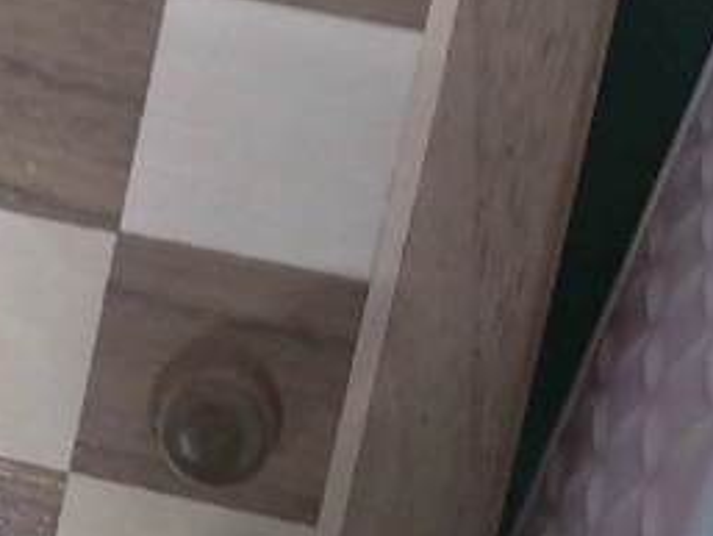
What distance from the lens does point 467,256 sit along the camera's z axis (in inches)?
5.25

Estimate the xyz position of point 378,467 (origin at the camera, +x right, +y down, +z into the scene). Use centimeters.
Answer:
(0.2, 2.4, 13.1)

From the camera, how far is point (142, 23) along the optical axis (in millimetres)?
129

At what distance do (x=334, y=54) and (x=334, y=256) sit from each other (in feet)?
0.078

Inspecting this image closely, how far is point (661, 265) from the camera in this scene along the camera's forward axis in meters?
0.147

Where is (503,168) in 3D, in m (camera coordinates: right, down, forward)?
(0.017, -0.012, 0.134)

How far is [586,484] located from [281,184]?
2.04 inches

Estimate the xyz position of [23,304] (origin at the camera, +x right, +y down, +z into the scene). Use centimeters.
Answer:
(-4.0, 0.4, 12.6)

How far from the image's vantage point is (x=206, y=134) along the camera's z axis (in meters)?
0.130

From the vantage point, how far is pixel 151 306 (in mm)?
128

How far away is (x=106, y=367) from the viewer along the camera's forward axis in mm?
127

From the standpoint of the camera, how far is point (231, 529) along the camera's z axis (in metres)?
0.129

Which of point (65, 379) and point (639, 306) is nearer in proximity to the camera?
point (65, 379)

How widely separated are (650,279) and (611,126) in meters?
0.025

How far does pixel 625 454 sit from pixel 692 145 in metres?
0.046

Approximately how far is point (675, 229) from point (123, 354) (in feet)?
0.234

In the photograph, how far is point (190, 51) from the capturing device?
13.0 centimetres

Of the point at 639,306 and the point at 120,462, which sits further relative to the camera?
the point at 639,306

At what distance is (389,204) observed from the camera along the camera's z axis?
132mm
